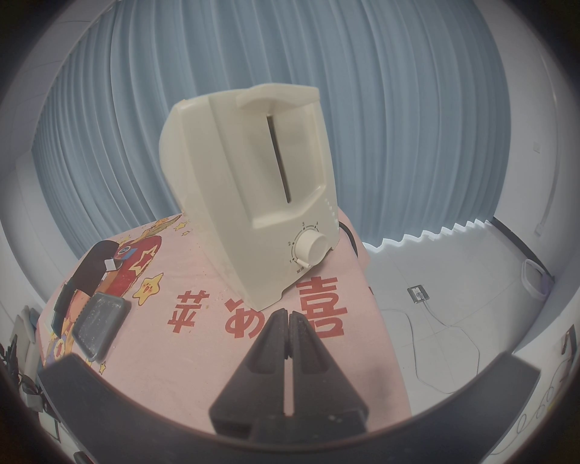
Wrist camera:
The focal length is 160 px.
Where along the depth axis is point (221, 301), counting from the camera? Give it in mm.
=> approximately 152mm
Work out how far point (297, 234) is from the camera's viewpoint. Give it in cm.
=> approximately 12.5cm
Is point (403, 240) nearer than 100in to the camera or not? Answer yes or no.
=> yes
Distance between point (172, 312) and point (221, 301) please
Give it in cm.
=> approximately 6.8cm
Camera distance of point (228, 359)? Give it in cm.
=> approximately 10.4cm
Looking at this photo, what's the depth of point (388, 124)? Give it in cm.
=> approximately 69.6cm
